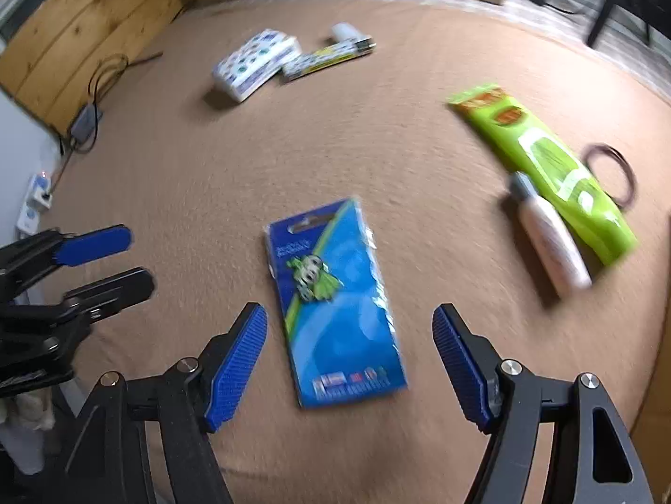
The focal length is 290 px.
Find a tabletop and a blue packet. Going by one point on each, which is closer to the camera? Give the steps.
Tabletop: at (395, 125), depth ≈ 19.6 cm
Blue packet: at (340, 301), depth ≈ 15.3 cm
Compare the depths: 15.3 < 19.6
Closer: blue packet
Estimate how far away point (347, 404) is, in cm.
13.9
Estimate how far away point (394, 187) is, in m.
0.179
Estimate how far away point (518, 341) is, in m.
0.132
